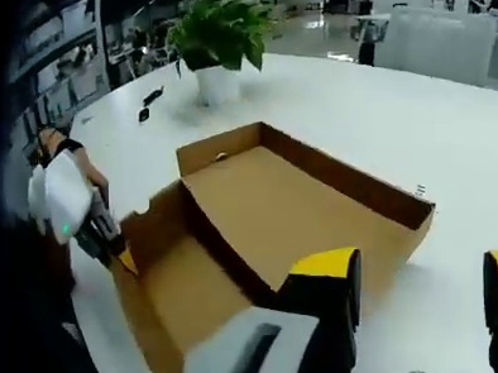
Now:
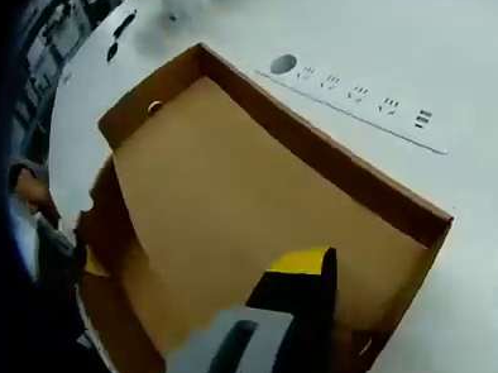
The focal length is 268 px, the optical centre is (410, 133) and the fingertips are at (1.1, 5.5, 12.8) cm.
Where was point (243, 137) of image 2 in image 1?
[303, 183]
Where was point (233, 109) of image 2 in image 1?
[288, 168]
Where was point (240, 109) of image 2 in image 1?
[295, 168]
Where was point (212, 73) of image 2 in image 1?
[270, 144]
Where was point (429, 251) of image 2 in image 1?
[415, 234]
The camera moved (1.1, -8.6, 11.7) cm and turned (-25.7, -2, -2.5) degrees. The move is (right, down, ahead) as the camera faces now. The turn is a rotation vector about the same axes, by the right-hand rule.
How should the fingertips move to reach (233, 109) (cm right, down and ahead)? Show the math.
Same point in image 1: (288, 168)
Lens distortion: too large to triangulate
Depth by eye ≈ 19.9 cm
Right of the camera ≈ -15.7 cm
Down from the camera ≈ -2.2 cm
Offset = (right, down, depth) - fingertips = (-15.7, -2.2, 19.9) - (1.1, 5.5, 12.8) = (-16.8, -7.7, 7.1) cm
Between the fingers? no
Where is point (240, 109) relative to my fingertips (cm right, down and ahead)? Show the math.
Same point in image 1: (295, 168)
Lens distortion: too large to triangulate
Depth by eye ≈ 20.0 cm
Right of the camera ≈ -14.9 cm
Down from the camera ≈ -2.1 cm
Offset = (right, down, depth) - fingertips = (-14.9, -2.1, 20.0) - (1.1, 5.5, 12.8) = (-16.0, -7.6, 7.2) cm
Between the fingers? no
